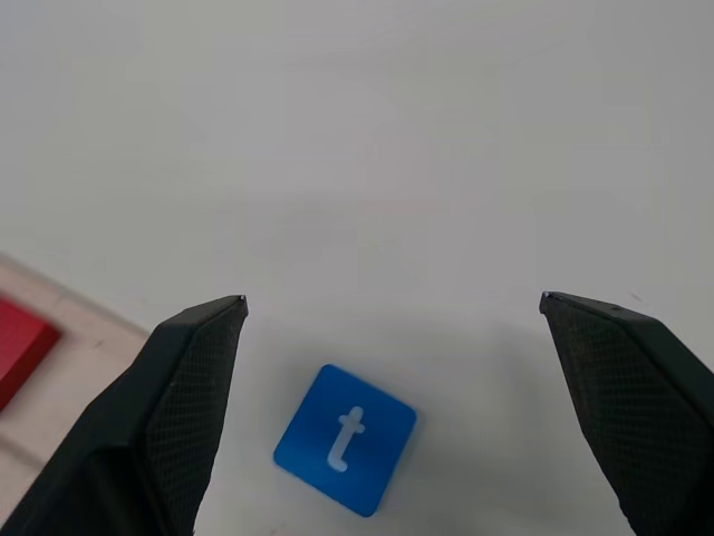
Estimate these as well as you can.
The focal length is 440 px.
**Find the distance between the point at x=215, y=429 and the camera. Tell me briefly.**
It's 8.2 centimeters away.

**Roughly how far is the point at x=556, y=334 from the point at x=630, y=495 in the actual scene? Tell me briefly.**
Straight line: 3.6 centimeters.

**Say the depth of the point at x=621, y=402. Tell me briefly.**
The camera is 7.4 centimeters from the point at x=621, y=402.

